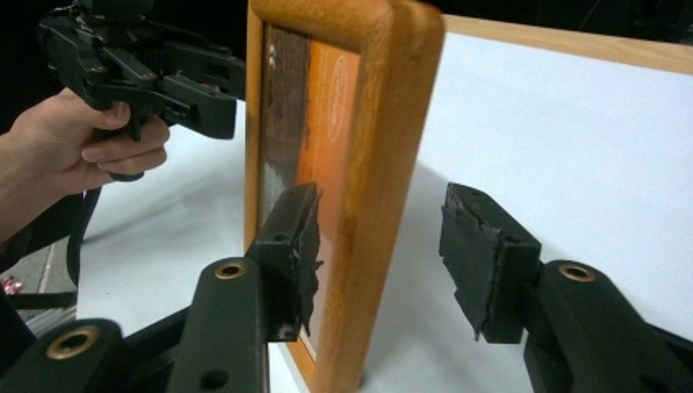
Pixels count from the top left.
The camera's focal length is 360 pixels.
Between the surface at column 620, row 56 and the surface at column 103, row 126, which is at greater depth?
surface at column 620, row 56
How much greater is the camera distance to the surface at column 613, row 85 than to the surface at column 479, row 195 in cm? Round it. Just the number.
21
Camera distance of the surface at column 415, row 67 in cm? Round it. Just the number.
8
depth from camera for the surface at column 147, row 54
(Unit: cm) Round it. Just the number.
22
